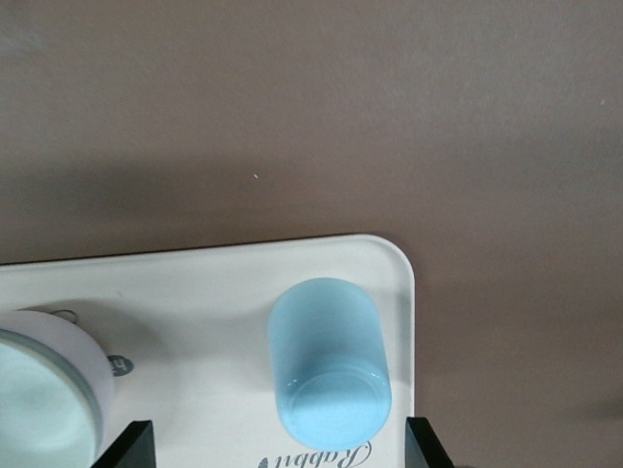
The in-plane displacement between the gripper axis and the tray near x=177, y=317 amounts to 0.075 metres left and 0.019 metres up.
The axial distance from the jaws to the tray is 0.114 metres.
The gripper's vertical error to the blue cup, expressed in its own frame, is 0.022 metres up.
